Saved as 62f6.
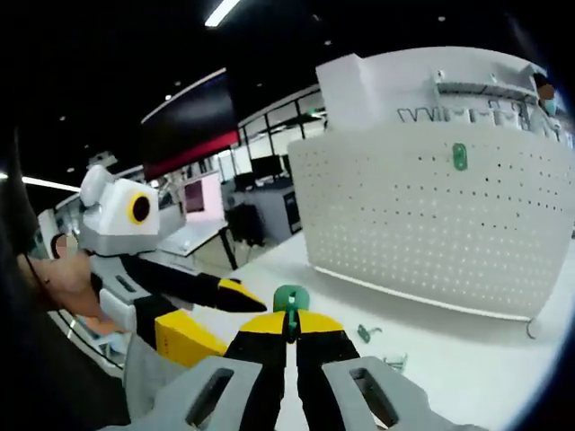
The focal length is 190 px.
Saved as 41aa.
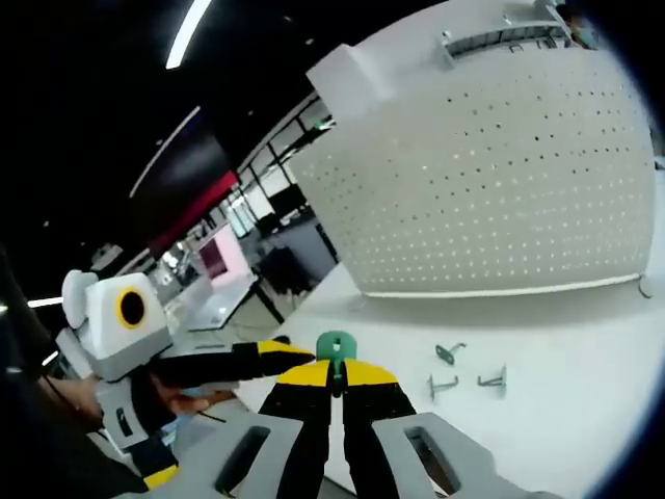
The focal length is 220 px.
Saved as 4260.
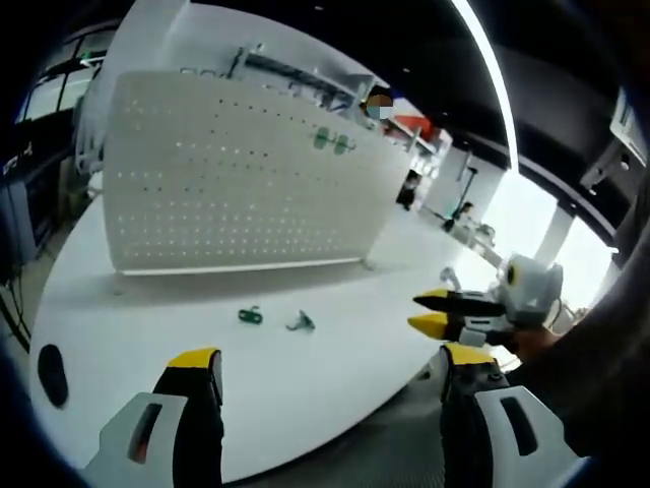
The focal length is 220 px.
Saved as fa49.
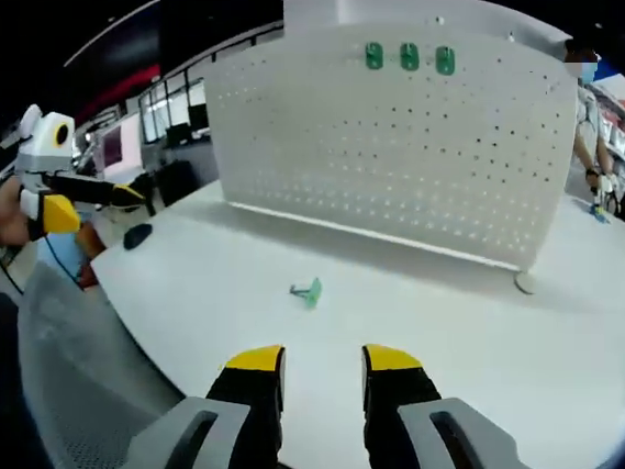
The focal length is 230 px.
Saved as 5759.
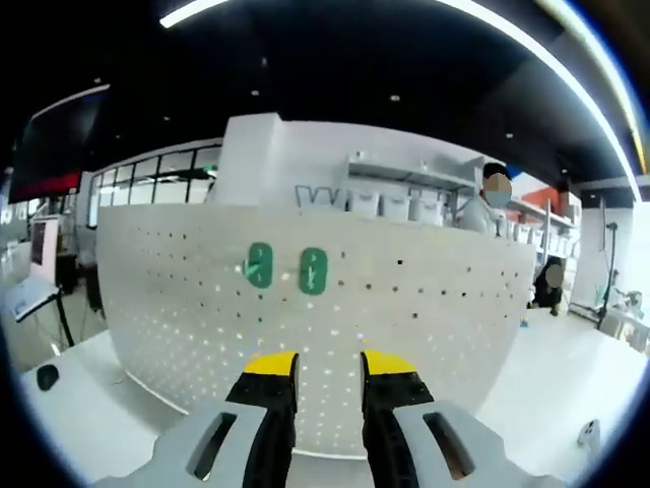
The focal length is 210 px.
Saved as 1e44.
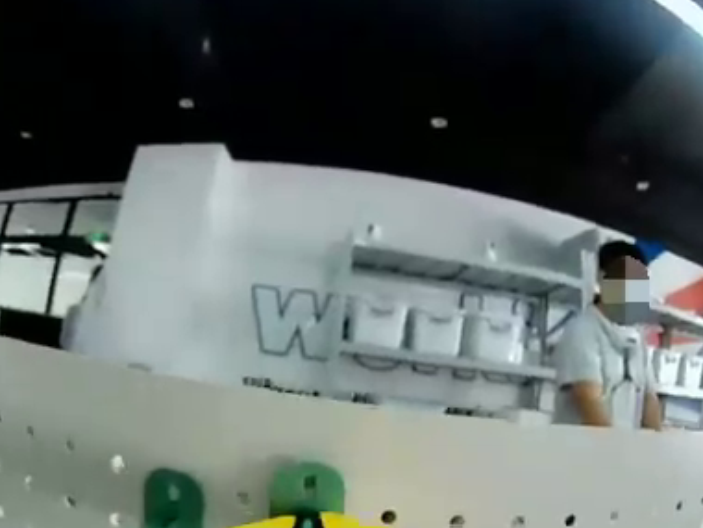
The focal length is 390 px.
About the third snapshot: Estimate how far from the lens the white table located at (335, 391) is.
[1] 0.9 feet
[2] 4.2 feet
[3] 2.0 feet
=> 1
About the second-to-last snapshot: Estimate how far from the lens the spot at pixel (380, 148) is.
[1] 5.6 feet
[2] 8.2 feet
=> 2
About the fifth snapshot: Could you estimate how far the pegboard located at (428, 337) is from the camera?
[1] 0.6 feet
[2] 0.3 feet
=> 1
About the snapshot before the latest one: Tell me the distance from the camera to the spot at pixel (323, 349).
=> 0.7 feet
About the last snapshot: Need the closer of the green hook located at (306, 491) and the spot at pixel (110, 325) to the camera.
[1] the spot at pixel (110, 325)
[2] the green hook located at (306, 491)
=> 2
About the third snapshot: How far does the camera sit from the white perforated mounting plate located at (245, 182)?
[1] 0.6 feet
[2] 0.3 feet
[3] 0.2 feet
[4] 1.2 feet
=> 4
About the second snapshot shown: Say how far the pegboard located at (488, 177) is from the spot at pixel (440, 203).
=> 0.3 feet
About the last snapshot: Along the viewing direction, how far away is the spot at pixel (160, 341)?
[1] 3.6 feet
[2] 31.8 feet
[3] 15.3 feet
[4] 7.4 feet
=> 4
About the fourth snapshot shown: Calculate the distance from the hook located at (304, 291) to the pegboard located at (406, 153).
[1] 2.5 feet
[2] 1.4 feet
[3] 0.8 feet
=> 3
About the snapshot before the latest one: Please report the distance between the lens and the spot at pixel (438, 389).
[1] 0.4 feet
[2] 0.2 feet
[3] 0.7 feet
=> 3
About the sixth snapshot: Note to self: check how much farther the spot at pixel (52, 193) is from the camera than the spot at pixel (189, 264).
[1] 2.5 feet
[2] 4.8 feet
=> 1
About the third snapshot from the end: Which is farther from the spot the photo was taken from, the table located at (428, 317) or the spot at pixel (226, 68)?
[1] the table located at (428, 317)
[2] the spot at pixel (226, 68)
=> 2
